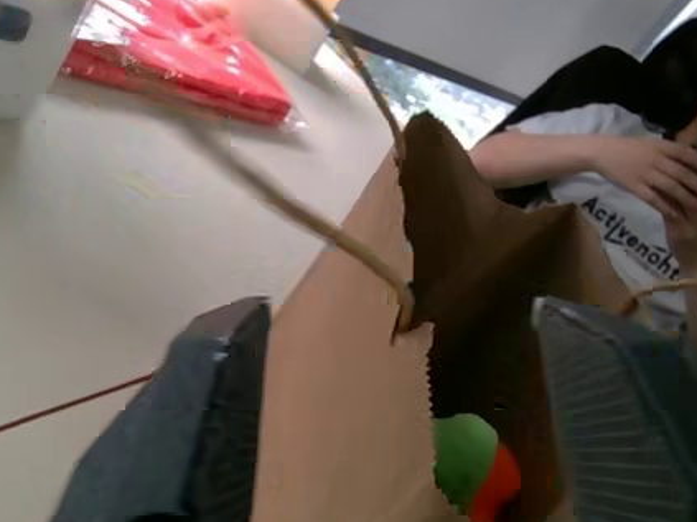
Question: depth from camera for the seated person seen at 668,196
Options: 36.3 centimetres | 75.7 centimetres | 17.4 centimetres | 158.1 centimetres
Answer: 75.7 centimetres

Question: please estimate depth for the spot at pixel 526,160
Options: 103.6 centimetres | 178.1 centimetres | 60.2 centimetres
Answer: 103.6 centimetres

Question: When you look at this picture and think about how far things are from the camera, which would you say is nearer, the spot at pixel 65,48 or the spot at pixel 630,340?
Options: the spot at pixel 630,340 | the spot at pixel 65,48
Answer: the spot at pixel 630,340

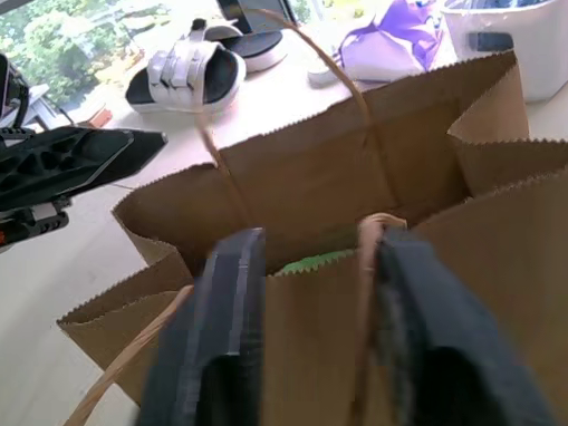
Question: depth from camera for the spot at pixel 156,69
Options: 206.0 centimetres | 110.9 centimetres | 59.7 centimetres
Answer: 59.7 centimetres

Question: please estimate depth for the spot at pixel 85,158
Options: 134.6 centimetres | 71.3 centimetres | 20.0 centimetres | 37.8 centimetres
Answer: 20.0 centimetres

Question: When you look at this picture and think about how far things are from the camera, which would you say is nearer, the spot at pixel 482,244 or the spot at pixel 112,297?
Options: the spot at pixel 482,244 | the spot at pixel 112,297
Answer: the spot at pixel 482,244

